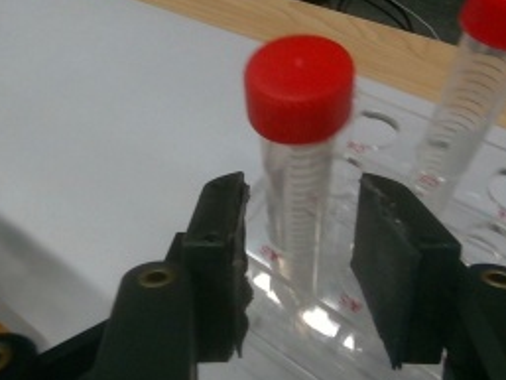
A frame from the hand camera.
Please work out how wide the cap at pixel (298, 69) is. In centimeters, please. A rough figure will do. 2 centimetres
